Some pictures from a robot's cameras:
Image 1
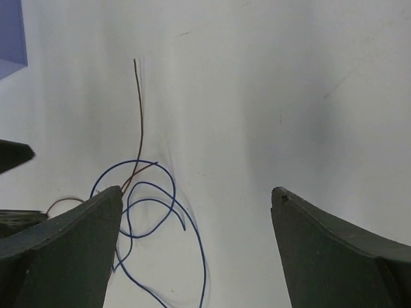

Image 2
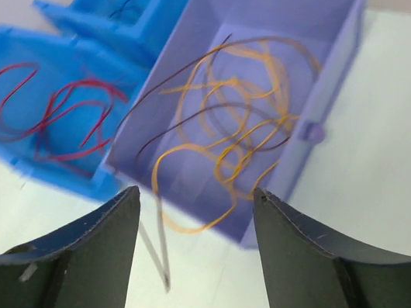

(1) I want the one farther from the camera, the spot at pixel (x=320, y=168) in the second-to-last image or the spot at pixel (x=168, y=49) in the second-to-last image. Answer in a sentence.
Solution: It's the spot at pixel (x=168, y=49) in the second-to-last image.
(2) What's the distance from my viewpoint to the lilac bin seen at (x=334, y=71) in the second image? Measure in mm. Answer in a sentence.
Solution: It's about 259 mm away.
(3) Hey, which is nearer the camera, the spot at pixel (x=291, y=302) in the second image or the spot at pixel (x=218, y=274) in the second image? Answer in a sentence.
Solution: The spot at pixel (x=291, y=302) in the second image is closer to the camera.
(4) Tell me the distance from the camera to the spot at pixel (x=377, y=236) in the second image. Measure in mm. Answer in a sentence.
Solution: It's roughly 254 mm from the lens.
